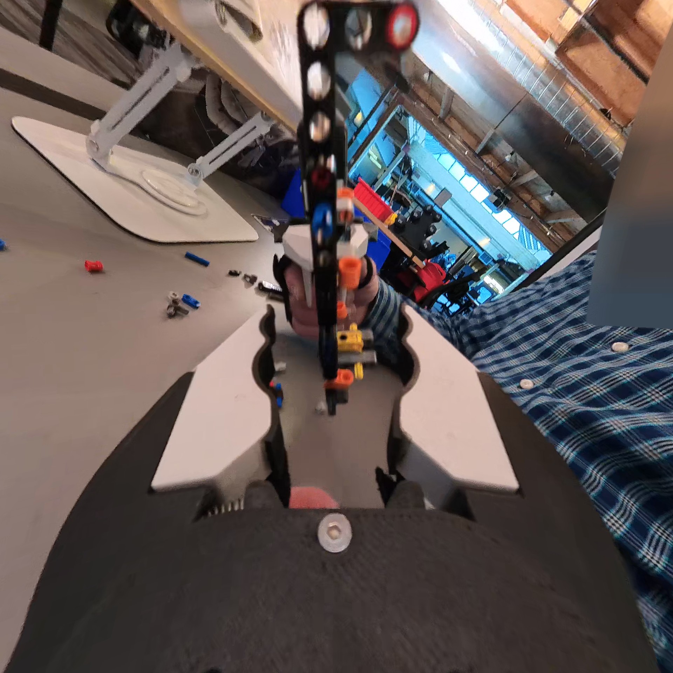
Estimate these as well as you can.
Question: Give me the range from the camera to the point at [107, 270]. (Unit: centimetres)
Answer: Approx. 21.2 cm

Question: camera to the point at [149, 249] distance pls
(Unit: centimetres)
Answer: Approx. 26.0 cm

Question: When you look at this photo, can you tell me which of the two, the point at [505, 39] or the point at [291, 130], is positioned farther away from the camera that took it?
Answer: The point at [505, 39]

Question: How far is the point at [141, 425] from where the picture was taken? (Unit: centimetres)
Answer: Approx. 7.3 cm

Question: Using depth, how far is the point at [107, 270] from the point at [641, 377]? (Unit: centimetres)
Answer: Approx. 40.6 cm

Question: Is the point at [229, 216] located more distant from the camera compared to the point at [641, 377]?
Answer: Yep

